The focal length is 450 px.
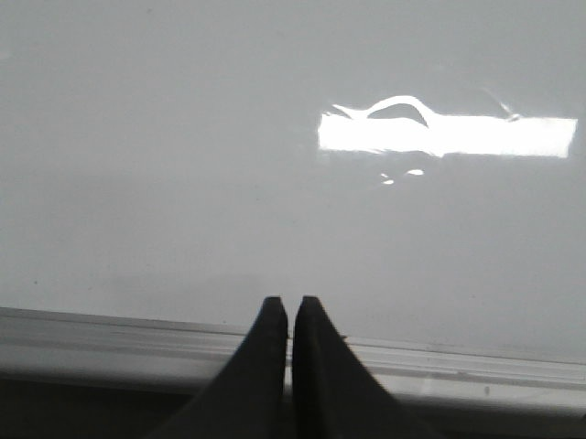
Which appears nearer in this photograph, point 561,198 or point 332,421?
point 332,421

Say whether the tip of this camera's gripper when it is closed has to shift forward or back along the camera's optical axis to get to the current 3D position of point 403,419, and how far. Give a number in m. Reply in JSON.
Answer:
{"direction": "back", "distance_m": 0.050}

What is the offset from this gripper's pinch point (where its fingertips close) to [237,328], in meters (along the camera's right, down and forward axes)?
(-0.017, 0.006, 0.023)

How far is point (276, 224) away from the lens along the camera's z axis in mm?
149

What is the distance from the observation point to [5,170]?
148 millimetres

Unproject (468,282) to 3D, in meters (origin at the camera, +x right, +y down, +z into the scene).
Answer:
(0.057, 0.027, 0.149)

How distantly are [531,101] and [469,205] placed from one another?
4.9cm

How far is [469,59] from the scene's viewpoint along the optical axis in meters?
0.170

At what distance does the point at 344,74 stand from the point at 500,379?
113 millimetres

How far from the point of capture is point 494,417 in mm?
133

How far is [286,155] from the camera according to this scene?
0.155 metres

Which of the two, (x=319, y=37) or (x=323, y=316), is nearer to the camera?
(x=323, y=316)

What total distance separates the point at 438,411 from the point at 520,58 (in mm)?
129

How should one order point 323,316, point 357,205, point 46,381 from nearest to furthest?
point 323,316, point 46,381, point 357,205

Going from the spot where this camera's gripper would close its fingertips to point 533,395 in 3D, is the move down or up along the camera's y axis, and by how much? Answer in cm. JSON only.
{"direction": "down", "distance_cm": 2.5}

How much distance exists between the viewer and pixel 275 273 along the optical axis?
5.68 inches

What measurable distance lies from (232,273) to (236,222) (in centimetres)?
1.6

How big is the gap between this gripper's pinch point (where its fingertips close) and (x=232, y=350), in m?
0.027

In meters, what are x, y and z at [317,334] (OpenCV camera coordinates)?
(0.005, 0.027, 0.091)

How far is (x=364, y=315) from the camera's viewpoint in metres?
0.143

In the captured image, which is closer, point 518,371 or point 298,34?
point 518,371

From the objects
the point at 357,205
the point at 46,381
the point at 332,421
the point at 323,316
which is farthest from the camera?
the point at 357,205

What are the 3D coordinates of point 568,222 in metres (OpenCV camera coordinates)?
(0.094, 0.007, 0.157)

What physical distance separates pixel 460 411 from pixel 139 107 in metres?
0.139

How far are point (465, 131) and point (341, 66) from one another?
51mm

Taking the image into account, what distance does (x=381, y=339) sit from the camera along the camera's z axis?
141 mm

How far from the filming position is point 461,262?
0.494 feet
